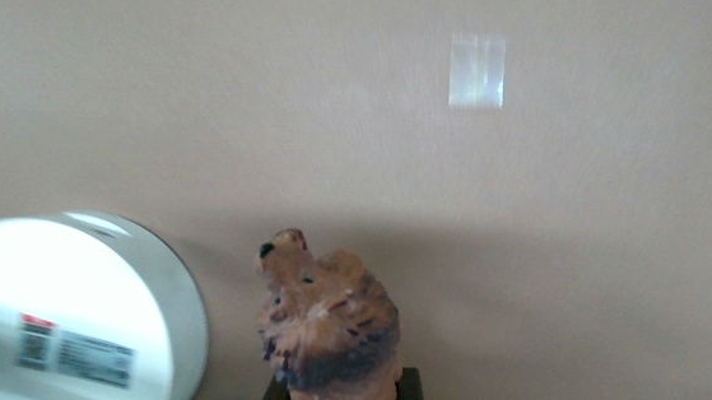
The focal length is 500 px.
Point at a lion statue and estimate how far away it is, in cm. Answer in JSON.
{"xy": [330, 339], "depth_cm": 12.2}
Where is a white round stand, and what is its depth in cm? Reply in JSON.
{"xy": [68, 345], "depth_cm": 21.1}
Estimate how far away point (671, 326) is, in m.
0.221
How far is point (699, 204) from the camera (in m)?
0.216
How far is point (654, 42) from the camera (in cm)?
21.2
